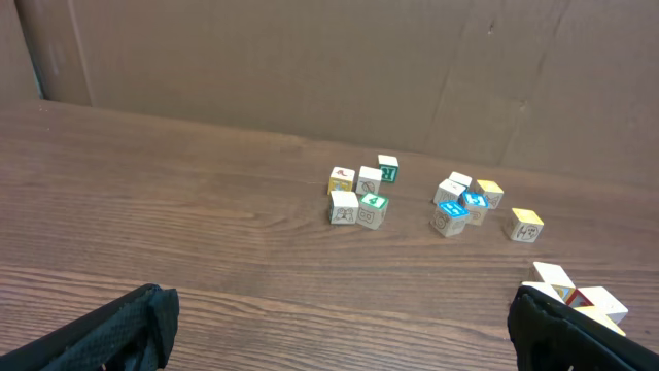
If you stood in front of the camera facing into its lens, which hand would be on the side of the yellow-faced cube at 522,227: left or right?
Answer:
left
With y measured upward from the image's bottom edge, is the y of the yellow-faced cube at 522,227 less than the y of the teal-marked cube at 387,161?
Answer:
yes
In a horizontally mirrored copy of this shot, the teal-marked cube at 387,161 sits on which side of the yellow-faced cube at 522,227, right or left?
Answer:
right
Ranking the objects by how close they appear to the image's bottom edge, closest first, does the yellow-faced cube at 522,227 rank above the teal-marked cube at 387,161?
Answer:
yes
